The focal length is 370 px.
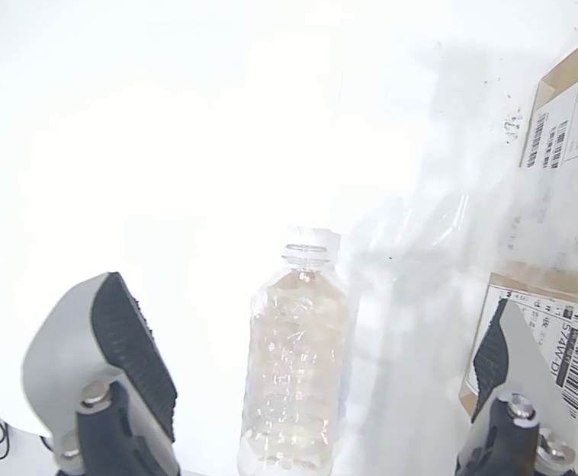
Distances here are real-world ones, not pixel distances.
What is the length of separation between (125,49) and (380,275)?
0.823 feet

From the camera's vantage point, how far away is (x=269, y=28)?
27.1 centimetres

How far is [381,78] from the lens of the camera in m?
0.262

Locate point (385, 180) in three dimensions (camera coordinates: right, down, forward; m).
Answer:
(0.070, -0.042, 0.265)

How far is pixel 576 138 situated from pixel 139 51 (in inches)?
11.42

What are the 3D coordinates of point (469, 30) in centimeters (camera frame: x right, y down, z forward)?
(12.3, -14.2, 25.2)

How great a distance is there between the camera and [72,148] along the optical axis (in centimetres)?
29.6

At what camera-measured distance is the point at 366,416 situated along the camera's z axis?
0.890 ft

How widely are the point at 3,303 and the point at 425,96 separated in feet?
1.234

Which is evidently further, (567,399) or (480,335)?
(480,335)

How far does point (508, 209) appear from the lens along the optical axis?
251 mm

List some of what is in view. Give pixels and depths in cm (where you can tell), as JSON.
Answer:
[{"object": "white worktop", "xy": [185, 107], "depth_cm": 28.2}, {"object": "clear bottle", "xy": [298, 365]}]

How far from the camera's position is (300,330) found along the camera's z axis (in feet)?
0.825

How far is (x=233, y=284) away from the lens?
0.283 m

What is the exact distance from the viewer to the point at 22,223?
1.004ft

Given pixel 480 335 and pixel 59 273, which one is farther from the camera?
pixel 59 273

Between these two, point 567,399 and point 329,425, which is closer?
point 567,399

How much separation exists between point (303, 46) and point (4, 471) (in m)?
1.434
